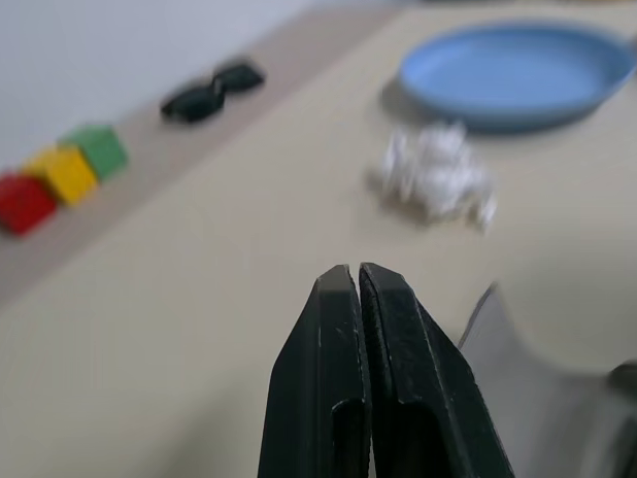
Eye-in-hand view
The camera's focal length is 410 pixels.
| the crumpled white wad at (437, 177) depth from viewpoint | 244 millimeters |
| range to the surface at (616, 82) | 307 millimeters |
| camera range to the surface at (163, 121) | 475 millimeters |
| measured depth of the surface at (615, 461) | 145 millimeters |
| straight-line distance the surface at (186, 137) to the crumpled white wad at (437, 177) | 290 millimeters |
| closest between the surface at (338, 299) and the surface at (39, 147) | the surface at (338, 299) |
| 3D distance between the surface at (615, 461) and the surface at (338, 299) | 142 millimeters |
